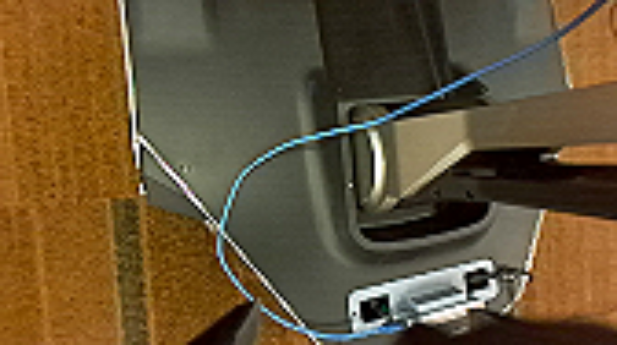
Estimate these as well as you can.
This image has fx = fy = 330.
From where the picture was taken, pixel (x=64, y=280) is about 617 millimeters away.
As the crow flies, pixel (x=174, y=130) to pixel (x=104, y=111) is 349 millimeters.
Between pixel (x=391, y=251) and pixel (x=64, y=280), the distance is 600 millimeters.
The distance between the lens and pixel (x=104, y=111) is 623 millimeters.
